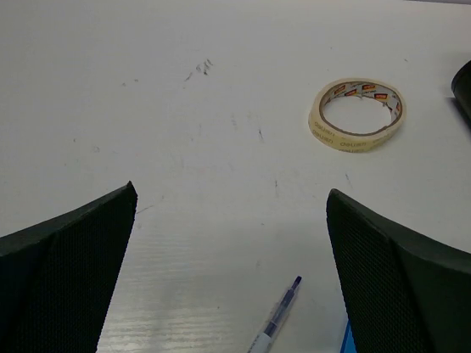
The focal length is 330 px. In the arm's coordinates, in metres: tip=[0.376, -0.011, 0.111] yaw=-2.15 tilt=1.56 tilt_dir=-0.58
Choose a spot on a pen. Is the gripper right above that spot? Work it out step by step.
Pen: at (269, 335)
Going straight down, the gripper lands at: (221, 272)
Offset right in the picture ≈ 0.031 m
Offset up in the picture ≈ -0.038 m
Picture right, in the arm's axes = (cos(yaw), sin(yaw)) = (cos(-2.15), sin(-2.15)) = (-0.547, -0.837)
Picture up, in the arm's axes = (-sin(yaw), cos(yaw)) = (0.837, -0.547)
Move = offset right × picture right + offset up × picture up = 0.031 × (-0.547, -0.837) + (-0.038) × (0.837, -0.547) = (-0.049, -0.005) m
Goal = tip + move = (0.376, -0.011) + (-0.049, -0.005) = (0.327, -0.016) m
Length of the move = √((-0.049)² + (-0.005)²) = 0.049 m
Lined up (within 0.02 m)? 0.049 ≥ 0.02, so no
